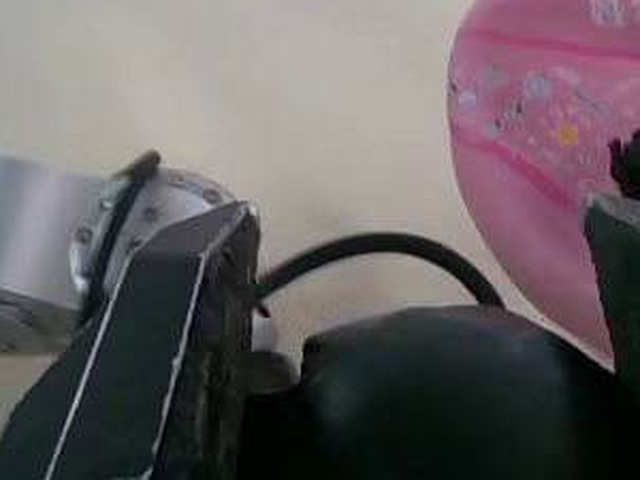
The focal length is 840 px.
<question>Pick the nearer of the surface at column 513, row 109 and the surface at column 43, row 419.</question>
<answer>the surface at column 43, row 419</answer>
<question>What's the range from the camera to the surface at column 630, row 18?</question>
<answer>about 0.264 m</answer>
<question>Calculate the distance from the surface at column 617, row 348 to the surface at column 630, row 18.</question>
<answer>about 0.204 m</answer>
